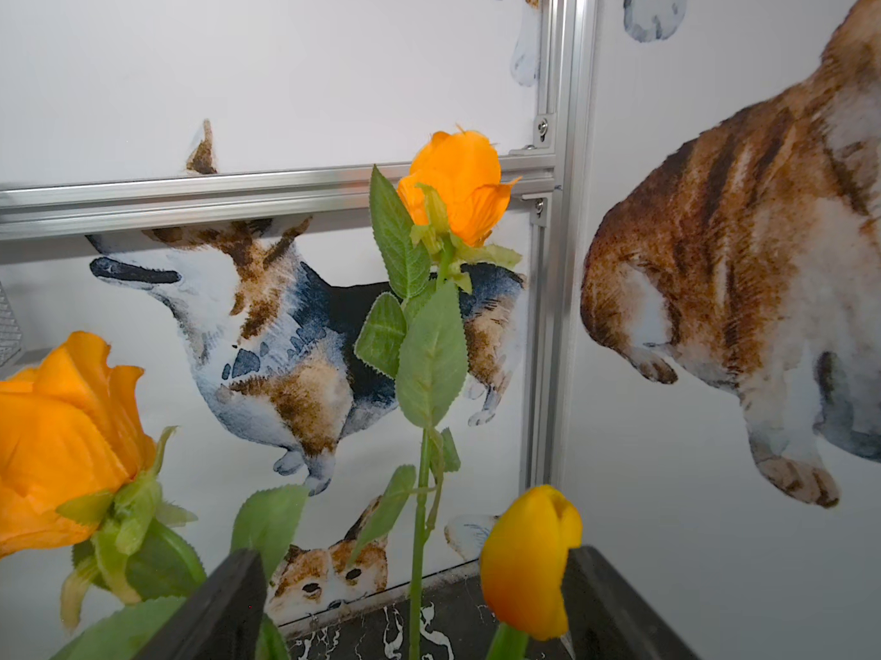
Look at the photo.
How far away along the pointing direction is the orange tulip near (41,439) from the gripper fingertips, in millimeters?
Around 42 millimeters forward.
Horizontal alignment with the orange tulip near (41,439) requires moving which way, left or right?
Left.
